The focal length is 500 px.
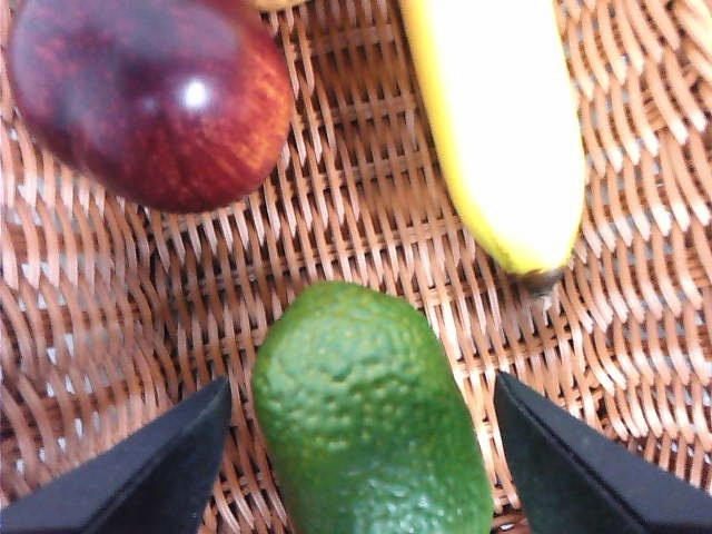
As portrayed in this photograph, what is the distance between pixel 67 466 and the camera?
12.2 centimetres

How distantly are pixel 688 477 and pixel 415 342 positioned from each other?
0.093 m

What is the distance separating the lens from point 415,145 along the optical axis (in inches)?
6.78

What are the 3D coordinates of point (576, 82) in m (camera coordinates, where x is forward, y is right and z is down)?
(0.151, 0.063, -0.055)

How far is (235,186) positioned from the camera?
13.1cm

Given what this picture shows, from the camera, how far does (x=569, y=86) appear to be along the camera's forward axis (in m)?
0.140

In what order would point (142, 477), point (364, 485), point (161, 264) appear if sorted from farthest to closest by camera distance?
point (161, 264)
point (364, 485)
point (142, 477)

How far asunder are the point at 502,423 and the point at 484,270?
0.065 meters

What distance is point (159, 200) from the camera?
126 millimetres

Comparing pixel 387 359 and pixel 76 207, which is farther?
pixel 76 207

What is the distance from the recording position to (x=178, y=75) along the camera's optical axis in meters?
0.111

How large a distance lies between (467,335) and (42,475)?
123mm

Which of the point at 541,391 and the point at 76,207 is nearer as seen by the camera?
the point at 76,207

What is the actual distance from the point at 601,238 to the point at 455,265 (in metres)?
0.045

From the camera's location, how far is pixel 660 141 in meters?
0.134

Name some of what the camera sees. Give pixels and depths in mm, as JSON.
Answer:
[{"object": "wicker basket", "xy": [366, 211], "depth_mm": 170}, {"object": "avocado", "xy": [366, 424], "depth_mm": 110}, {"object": "yellow banana", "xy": [500, 122], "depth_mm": 133}, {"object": "red apple", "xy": [145, 100], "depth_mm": 110}]

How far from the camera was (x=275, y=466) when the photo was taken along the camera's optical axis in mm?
122

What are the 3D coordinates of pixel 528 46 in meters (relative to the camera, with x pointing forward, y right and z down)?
(0.133, 0.043, -0.058)
